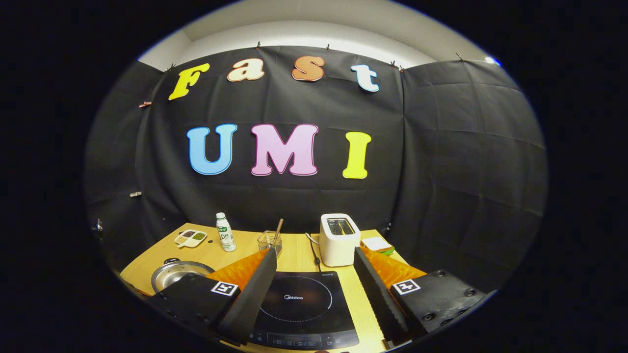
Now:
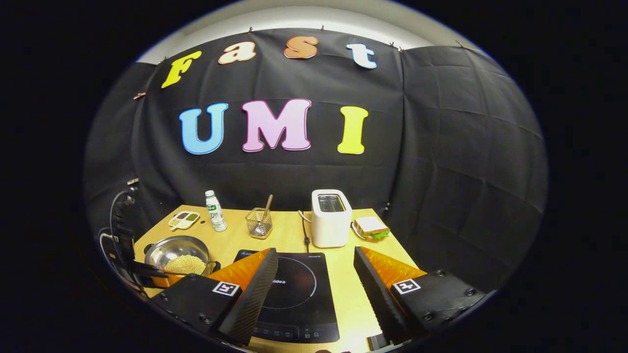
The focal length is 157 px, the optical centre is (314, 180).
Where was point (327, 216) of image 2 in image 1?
[336, 238]
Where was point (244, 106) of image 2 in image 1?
[253, 129]
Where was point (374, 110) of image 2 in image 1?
[376, 134]
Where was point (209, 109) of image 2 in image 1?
[217, 129]
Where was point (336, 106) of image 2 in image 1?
[342, 131]
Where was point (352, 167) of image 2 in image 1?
[356, 191]
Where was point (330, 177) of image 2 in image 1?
[336, 201]
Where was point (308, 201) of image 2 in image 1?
[316, 224]
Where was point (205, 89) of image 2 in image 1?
[213, 107]
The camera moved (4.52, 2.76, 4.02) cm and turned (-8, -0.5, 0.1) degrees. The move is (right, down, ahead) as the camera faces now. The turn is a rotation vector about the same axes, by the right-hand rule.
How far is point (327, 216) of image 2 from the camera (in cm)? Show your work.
Same point in image 1: (336, 238)
Lens distortion: too large to triangulate
Estimated depth ≈ 46.0 cm
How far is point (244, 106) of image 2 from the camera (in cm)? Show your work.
Same point in image 1: (253, 129)
Lens distortion: too large to triangulate
Estimated depth ≈ 70.6 cm
